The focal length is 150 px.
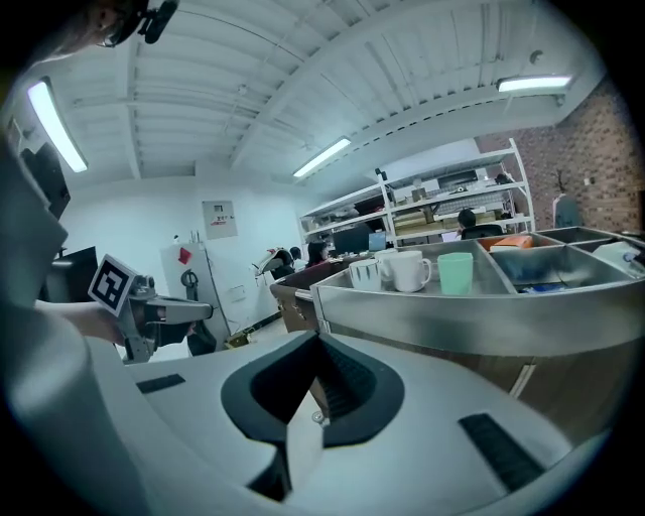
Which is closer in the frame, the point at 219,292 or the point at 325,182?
the point at 219,292

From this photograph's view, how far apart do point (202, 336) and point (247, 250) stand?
4.794 feet

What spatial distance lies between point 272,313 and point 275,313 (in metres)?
0.060

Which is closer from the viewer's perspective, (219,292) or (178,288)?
(178,288)

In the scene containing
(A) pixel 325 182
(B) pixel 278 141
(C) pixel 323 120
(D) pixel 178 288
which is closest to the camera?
(D) pixel 178 288

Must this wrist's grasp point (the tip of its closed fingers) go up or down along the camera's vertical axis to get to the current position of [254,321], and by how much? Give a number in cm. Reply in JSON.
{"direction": "down", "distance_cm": 97.4}

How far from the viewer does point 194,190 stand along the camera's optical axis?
1.793m

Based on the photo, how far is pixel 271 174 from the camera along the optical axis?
2.863 meters

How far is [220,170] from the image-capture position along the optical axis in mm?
1969

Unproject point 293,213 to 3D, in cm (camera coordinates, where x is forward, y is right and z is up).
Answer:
(319.3, -54.4, 94.6)

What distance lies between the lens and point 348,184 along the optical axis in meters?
3.543

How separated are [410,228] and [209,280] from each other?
264.4cm

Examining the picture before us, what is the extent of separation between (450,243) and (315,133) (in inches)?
96.44

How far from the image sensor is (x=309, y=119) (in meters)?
1.634

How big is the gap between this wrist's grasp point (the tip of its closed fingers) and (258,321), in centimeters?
254.8

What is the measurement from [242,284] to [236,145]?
2.086 metres

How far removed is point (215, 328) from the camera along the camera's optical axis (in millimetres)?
1496

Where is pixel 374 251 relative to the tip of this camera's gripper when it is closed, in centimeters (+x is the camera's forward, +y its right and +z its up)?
(165.8, 67.5, 11.8)

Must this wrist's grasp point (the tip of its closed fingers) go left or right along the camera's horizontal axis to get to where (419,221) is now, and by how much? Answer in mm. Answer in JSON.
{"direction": "right", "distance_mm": 1342}

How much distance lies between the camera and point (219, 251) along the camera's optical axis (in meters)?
1.937

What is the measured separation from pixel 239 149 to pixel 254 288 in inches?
82.67

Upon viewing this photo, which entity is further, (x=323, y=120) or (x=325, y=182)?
(x=325, y=182)

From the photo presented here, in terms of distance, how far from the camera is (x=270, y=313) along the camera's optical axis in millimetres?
2419

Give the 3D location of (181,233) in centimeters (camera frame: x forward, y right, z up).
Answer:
(166.7, -189.2, 32.6)

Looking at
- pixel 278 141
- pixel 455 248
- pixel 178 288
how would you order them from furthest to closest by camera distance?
1. pixel 278 141
2. pixel 178 288
3. pixel 455 248

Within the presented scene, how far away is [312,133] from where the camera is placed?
1.947 m

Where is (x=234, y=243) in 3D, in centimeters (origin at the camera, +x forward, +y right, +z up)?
(210.9, -127.0, 20.2)
